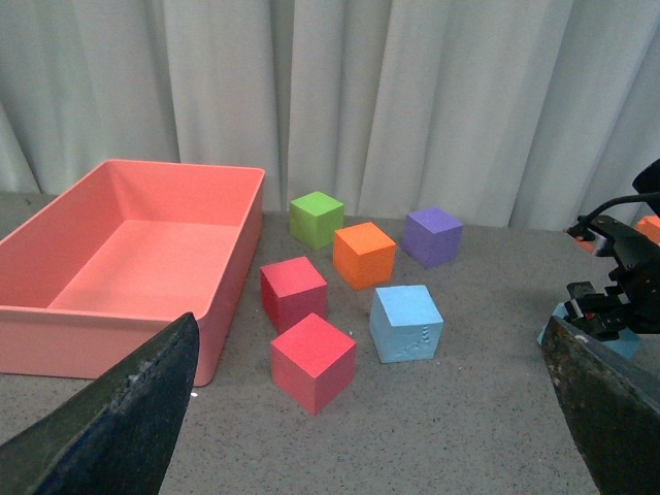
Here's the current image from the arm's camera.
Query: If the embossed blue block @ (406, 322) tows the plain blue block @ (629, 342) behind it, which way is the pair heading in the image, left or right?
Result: left
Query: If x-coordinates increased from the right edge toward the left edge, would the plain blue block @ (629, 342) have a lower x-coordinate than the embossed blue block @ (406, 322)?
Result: yes
